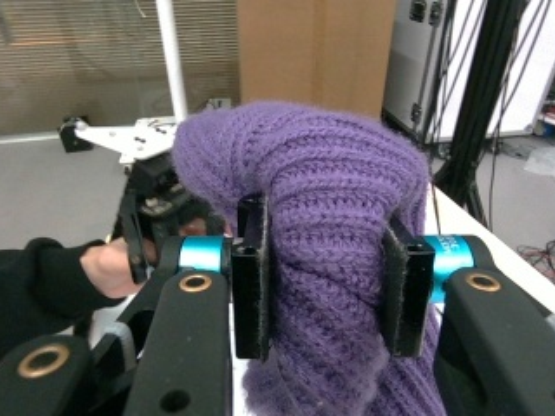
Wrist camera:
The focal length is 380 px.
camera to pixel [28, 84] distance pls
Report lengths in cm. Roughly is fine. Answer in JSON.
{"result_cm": 222}

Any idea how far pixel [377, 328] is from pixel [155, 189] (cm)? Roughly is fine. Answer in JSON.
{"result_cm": 24}

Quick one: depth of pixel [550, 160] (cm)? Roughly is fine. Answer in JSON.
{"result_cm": 211}

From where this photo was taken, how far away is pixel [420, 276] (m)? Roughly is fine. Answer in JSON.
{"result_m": 0.08}

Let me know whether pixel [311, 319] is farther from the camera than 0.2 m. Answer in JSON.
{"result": false}

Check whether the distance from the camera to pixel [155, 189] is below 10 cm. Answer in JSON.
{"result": false}

